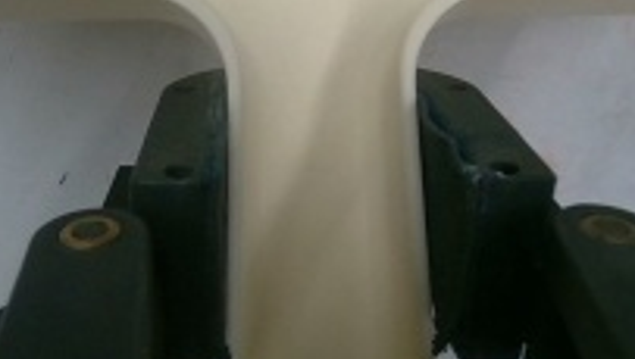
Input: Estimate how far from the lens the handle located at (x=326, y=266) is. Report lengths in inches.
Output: 3.8 inches
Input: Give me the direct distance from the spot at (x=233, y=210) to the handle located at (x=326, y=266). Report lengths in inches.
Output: 0.7 inches
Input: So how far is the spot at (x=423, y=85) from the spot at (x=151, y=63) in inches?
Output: 2.5 inches
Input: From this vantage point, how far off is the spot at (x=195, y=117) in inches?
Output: 3.3 inches
